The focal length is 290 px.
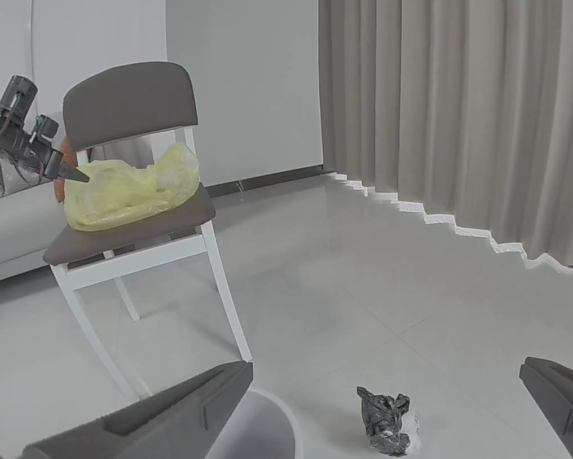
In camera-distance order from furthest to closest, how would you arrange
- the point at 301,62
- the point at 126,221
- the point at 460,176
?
the point at 301,62 → the point at 460,176 → the point at 126,221

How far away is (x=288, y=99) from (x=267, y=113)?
19.8cm

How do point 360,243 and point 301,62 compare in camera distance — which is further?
point 301,62

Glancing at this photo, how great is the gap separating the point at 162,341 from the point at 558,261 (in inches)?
58.62

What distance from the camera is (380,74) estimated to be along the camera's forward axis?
151.4 centimetres

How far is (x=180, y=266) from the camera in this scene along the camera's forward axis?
1.361 m

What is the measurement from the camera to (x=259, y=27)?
191.4 centimetres

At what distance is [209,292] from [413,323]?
0.757 metres

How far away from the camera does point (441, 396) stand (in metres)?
0.566

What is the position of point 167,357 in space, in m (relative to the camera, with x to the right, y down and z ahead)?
(-0.376, 0.375, 0.863)

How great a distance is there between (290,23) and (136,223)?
6.706 ft

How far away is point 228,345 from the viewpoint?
87.4 cm

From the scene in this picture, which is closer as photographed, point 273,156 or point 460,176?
point 460,176

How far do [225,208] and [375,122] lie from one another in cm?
111.2

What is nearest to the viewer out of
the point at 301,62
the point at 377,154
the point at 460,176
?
the point at 460,176

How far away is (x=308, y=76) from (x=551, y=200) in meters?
1.935

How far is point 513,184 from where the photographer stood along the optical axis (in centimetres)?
91.9

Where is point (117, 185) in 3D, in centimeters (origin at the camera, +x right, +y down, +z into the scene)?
(-35.7, -8.6, 59.8)

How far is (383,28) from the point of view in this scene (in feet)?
4.570

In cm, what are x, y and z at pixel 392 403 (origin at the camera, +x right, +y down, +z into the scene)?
(16.8, 31.1, 44.6)

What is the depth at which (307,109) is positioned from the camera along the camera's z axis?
223.6cm

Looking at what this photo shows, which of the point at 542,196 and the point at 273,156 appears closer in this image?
the point at 542,196

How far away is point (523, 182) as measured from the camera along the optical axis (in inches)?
35.13
